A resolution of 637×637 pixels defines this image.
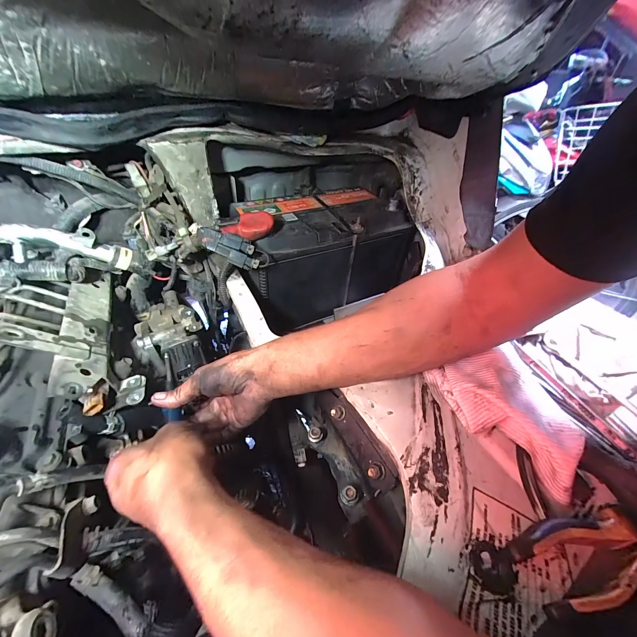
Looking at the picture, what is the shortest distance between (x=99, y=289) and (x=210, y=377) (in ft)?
0.932

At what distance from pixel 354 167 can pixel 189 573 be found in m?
0.701

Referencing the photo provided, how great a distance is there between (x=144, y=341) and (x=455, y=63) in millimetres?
478

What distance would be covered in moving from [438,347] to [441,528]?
0.141 m

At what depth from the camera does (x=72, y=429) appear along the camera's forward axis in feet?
0.991

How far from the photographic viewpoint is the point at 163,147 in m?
0.377

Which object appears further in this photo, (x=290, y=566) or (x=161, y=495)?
(x=161, y=495)

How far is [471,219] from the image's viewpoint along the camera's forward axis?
0.446 meters

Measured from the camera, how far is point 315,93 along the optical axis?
1.278ft

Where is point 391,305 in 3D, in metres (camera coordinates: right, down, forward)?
(0.072, -0.012, 0.282)

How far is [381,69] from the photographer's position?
0.727 feet

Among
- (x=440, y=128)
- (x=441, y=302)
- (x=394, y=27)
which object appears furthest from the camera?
(x=440, y=128)

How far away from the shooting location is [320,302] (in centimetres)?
54.1

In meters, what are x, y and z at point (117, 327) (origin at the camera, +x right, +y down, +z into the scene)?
(-0.376, 0.016, 0.532)

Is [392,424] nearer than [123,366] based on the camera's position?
Yes

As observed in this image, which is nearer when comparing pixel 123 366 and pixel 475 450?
pixel 475 450

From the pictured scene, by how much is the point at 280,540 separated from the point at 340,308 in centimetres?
36.9

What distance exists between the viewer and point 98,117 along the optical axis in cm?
35.2

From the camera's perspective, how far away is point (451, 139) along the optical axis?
468 millimetres

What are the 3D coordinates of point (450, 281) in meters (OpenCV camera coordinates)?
(0.125, -0.035, 0.270)

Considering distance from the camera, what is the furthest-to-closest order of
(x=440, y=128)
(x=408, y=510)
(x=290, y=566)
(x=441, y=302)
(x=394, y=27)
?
1. (x=440, y=128)
2. (x=441, y=302)
3. (x=408, y=510)
4. (x=394, y=27)
5. (x=290, y=566)

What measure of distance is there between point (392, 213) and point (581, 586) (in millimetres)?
500

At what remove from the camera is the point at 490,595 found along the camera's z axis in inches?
7.28
